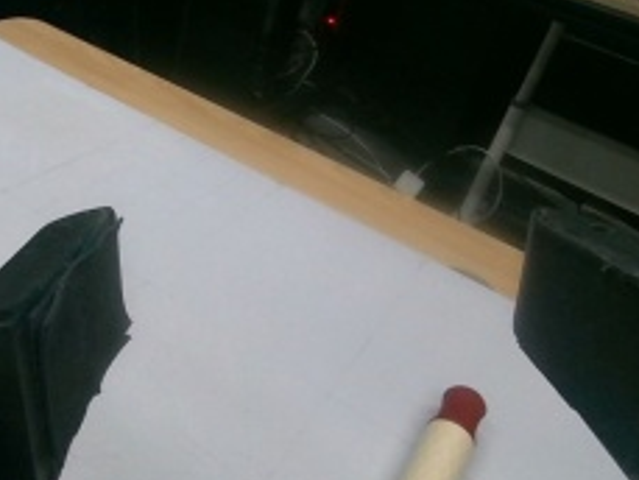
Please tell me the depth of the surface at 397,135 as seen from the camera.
1.947 m
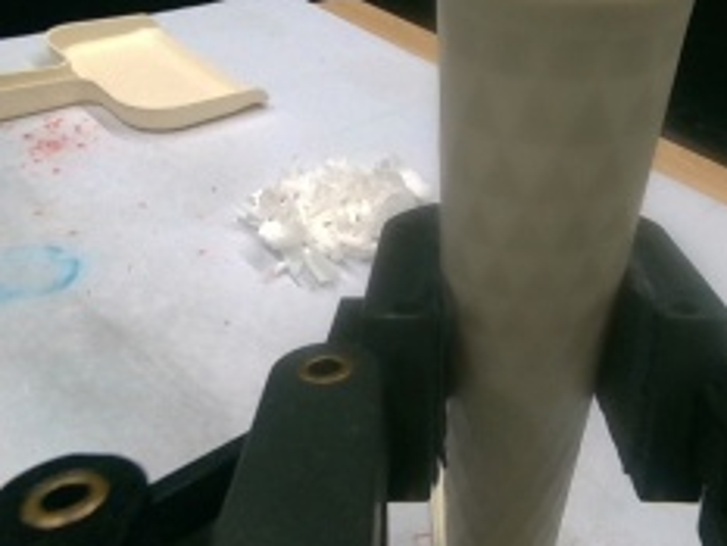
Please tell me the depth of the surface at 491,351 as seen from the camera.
0.086 m
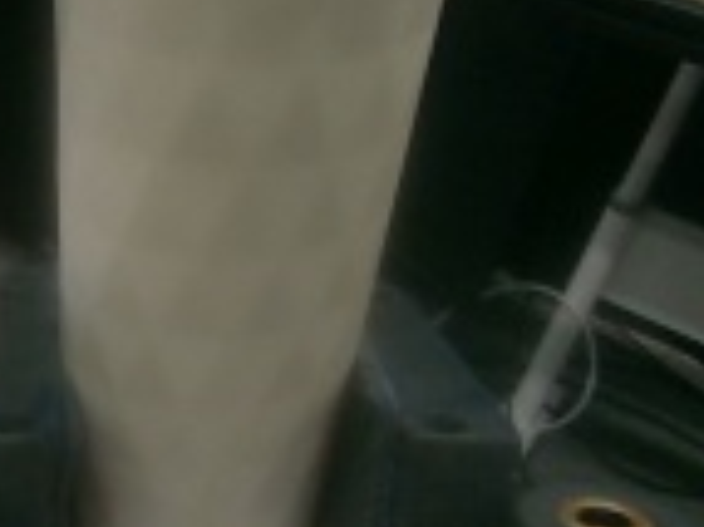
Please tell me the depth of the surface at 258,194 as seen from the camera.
0.071 m
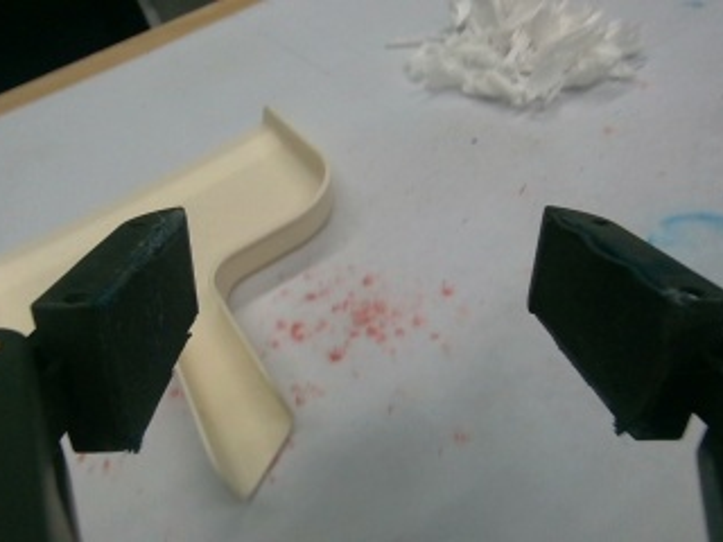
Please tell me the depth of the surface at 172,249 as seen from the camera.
0.095 m
